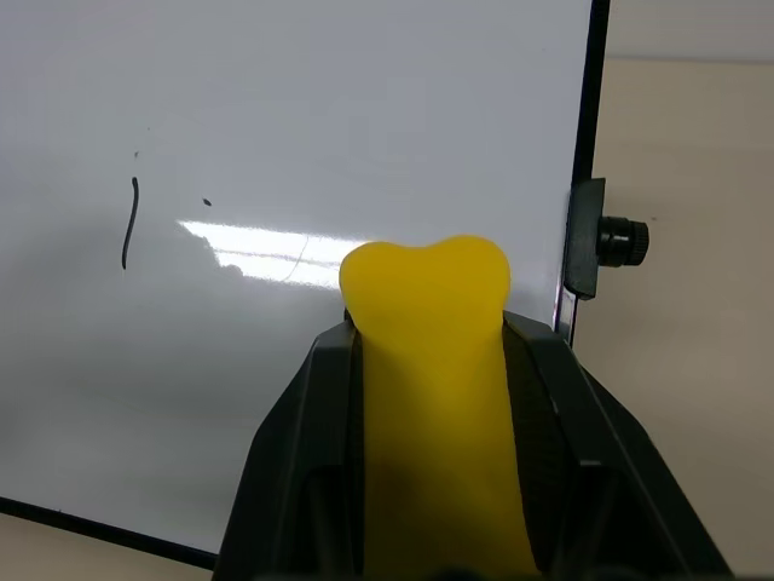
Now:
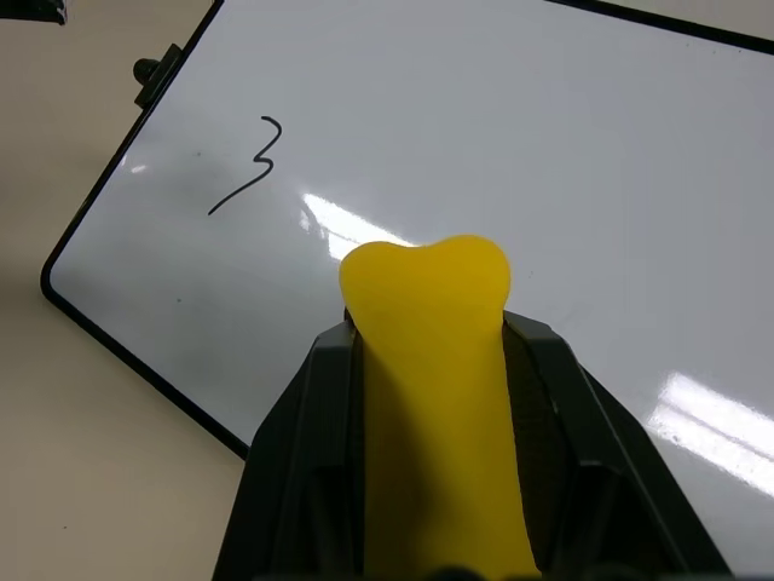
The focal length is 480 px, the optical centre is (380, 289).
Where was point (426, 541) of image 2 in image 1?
moved
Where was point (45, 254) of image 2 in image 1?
out of view
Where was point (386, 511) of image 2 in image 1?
on the gripper
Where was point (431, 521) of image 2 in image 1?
moved
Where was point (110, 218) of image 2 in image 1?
out of view
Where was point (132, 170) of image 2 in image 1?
out of view
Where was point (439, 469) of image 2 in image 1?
moved
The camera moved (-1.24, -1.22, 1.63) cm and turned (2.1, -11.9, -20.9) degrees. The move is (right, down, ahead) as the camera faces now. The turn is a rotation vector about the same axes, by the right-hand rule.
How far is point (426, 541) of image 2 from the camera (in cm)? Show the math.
In image 1: it moved, so can't triangulate
Depth by eye ≈ 8.0 cm
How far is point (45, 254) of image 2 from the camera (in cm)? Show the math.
In image 1: out of view, so can't triangulate
Depth by eye ≈ 21.6 cm
